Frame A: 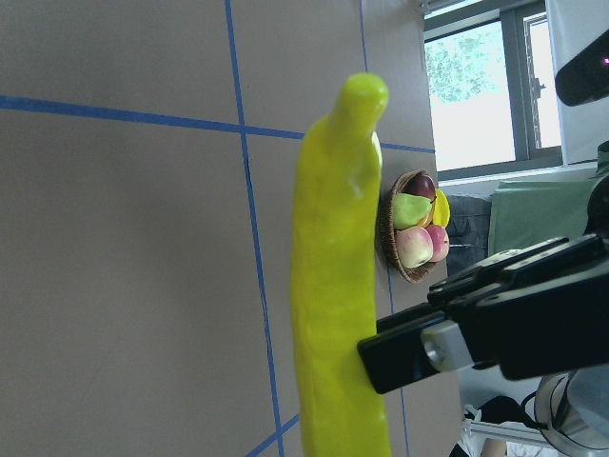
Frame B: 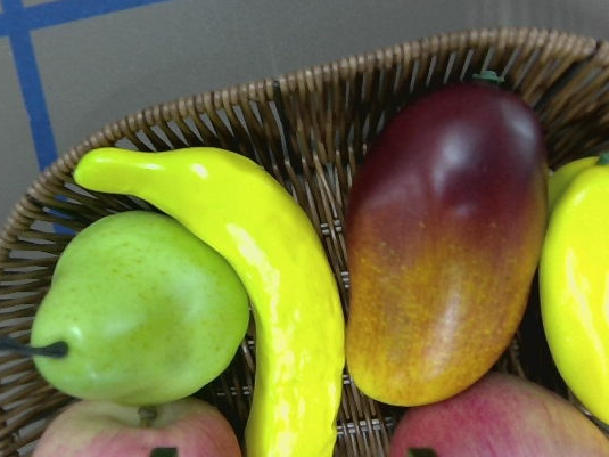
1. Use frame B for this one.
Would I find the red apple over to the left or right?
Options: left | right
left
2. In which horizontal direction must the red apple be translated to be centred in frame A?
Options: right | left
left
